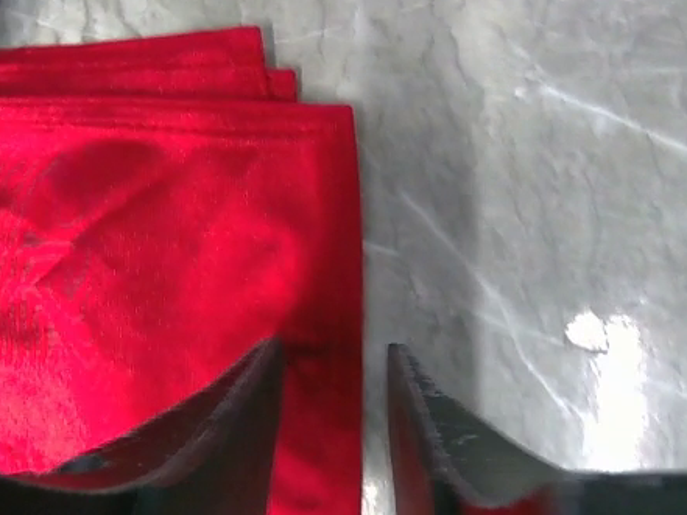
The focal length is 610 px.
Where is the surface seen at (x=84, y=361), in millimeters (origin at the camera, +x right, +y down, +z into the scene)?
(-71, 29, 168)

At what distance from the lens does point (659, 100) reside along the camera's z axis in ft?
0.444

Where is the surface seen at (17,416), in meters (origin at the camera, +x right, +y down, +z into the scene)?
(-0.094, 0.046, 0.175)

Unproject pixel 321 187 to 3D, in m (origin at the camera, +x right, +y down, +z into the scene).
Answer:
(-0.005, -0.017, 0.151)

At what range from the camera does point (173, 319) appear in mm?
162

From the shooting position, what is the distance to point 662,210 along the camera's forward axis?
0.449 feet

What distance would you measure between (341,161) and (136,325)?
7.1 cm

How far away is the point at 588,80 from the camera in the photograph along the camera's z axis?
138mm

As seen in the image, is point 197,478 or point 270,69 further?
point 270,69

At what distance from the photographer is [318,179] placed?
15.1 cm

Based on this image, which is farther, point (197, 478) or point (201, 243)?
point (201, 243)

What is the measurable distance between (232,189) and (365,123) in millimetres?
37

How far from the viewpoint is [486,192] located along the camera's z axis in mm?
145

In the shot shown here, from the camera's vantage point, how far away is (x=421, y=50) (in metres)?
0.146

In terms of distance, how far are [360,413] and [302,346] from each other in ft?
0.074

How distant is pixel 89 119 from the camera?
0.161 m

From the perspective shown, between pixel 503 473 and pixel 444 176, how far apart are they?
0.088 meters

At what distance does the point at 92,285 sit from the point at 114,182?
0.029m

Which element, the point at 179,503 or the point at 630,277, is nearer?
the point at 179,503

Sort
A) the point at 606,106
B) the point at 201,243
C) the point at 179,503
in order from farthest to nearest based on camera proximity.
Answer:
the point at 201,243 > the point at 606,106 > the point at 179,503

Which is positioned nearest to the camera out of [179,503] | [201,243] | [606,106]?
[179,503]

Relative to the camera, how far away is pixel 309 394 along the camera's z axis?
0.155 meters
